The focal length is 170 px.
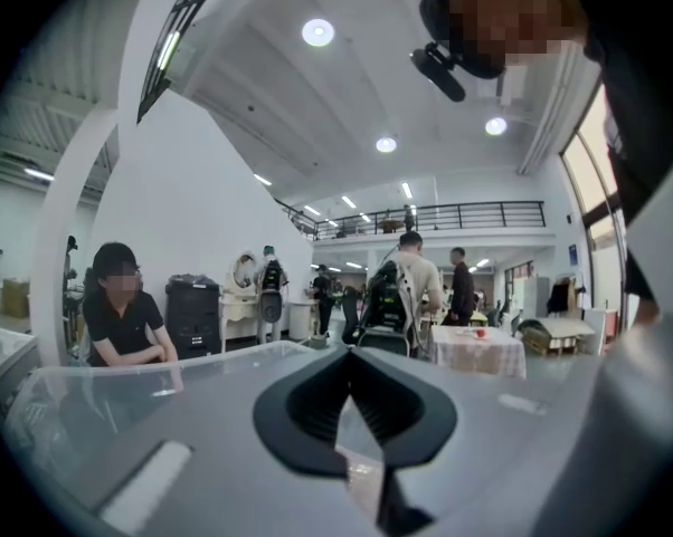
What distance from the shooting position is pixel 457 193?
16.820ft

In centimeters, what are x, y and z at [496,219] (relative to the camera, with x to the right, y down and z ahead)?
(463.9, -142.9, 360.8)

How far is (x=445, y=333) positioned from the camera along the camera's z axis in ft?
4.39

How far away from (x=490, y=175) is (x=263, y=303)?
7.92 m

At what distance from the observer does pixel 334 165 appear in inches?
243.44

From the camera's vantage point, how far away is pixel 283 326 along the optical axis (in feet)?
11.24

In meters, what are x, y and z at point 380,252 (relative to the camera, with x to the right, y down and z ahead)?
(1.458, -0.521, 5.426)

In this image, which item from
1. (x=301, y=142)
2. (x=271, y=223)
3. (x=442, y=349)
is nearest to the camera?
(x=442, y=349)

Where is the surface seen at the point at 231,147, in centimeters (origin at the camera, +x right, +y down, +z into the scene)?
(-185.4, -210.3, 231.6)

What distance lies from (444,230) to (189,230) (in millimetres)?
5304

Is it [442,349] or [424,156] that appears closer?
[442,349]

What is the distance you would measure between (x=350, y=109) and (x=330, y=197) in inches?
147.62

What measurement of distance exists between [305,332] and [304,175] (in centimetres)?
650.4

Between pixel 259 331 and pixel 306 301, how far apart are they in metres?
1.35

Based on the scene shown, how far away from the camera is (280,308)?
2.40 m

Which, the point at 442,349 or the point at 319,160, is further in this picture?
the point at 319,160

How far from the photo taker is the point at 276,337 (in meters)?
2.54

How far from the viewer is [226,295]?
7.563ft

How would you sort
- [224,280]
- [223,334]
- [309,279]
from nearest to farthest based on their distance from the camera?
[223,334] → [224,280] → [309,279]

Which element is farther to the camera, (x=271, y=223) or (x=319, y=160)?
(x=319, y=160)

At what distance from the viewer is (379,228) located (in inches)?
232.61

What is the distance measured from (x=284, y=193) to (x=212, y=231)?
6597mm

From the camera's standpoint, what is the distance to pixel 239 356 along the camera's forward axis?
0.38m
